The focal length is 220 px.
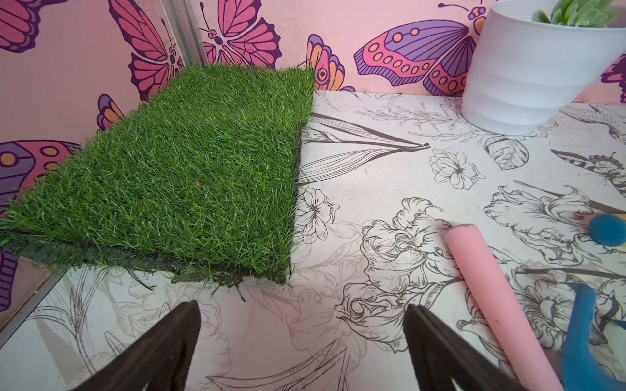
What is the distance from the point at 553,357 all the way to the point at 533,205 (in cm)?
13.2

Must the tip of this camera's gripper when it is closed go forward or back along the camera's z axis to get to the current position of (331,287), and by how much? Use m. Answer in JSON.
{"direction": "forward", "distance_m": 0.082}

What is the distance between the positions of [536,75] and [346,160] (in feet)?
0.693

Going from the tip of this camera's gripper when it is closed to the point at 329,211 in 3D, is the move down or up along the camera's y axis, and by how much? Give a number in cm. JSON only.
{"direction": "up", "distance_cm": 3.2}

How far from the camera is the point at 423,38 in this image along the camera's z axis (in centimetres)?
34.1

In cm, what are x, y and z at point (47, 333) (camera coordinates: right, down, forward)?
(-19.0, 9.9, 16.3)

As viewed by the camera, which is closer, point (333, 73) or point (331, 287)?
point (331, 287)

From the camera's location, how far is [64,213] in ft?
0.614

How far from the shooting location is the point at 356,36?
0.357 metres

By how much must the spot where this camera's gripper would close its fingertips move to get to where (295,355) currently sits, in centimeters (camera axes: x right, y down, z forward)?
(-0.5, 5.4, 5.4)

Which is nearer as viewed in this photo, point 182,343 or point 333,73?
point 182,343

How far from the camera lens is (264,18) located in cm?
36.7

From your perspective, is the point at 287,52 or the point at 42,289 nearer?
the point at 42,289

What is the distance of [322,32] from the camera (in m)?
0.363

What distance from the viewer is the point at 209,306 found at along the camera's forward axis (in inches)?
6.73

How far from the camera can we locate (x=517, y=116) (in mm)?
266

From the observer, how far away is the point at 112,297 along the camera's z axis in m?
0.177

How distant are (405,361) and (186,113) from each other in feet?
1.074

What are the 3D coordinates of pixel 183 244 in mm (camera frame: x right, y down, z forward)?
(-96, 40, 177)

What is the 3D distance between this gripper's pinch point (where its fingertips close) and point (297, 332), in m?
0.077

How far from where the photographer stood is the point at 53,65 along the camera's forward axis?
23.5cm

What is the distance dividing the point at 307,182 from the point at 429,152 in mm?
161

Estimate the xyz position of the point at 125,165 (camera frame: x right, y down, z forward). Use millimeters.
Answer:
(-183, -26, 226)

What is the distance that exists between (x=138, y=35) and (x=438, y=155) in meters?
0.451

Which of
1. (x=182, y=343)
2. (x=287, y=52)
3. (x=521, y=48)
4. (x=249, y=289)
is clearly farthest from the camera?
(x=287, y=52)

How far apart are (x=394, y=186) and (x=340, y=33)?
26.8cm

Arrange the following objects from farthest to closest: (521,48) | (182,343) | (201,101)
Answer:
(201,101)
(521,48)
(182,343)
